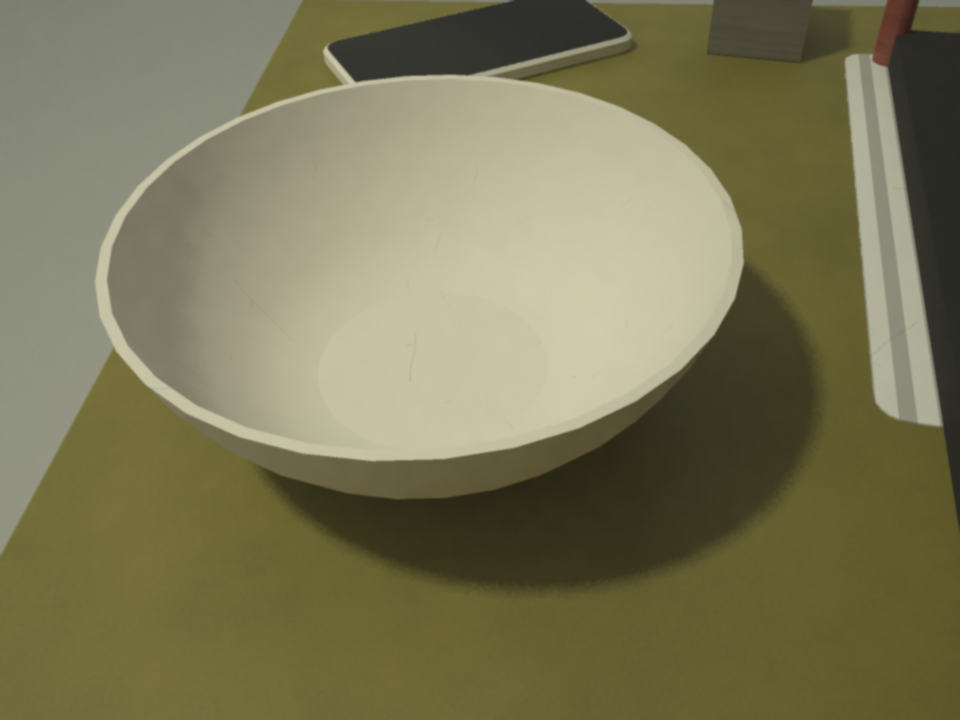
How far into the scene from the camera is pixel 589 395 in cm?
28.9

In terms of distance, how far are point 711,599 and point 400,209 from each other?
0.173 meters

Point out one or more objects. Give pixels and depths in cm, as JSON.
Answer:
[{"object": "bowl", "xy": [420, 281], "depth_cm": 33.8}]

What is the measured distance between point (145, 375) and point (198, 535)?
0.193 feet

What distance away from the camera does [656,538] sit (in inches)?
10.31

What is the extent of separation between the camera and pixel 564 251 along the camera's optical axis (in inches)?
12.97

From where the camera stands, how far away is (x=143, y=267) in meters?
0.280

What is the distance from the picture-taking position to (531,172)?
1.104 feet

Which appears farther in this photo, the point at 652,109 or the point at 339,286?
the point at 652,109

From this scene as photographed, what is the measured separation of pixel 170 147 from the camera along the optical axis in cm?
194.1

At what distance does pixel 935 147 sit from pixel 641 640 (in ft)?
0.796

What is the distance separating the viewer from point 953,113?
0.391m

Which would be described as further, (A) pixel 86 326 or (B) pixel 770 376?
(A) pixel 86 326

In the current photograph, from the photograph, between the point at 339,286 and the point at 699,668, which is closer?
the point at 699,668

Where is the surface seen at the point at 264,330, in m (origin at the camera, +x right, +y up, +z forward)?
(-0.069, 0.009, 0.311)

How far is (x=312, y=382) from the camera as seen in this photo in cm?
30.3

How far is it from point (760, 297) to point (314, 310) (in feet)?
0.503

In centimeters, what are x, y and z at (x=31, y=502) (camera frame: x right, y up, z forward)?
(-12.8, -4.1, 27.7)
